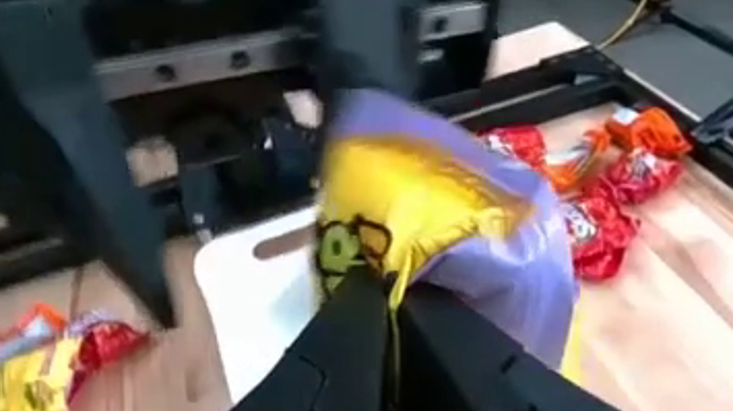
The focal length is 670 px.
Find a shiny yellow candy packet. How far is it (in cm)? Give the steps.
Location: (436, 209)
Edges: (322, 182), (570, 267)
Size in pixels = sqrt((570 - 322)^2 + (267 - 182)^2) = 262 px
True size ≈ 4.0 cm
Distance from the camera = focal length * true size / size in pixels = 670 * 4.0 / 262 = 10.2 cm
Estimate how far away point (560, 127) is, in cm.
63.9
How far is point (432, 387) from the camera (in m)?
0.074
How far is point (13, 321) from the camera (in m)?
0.553
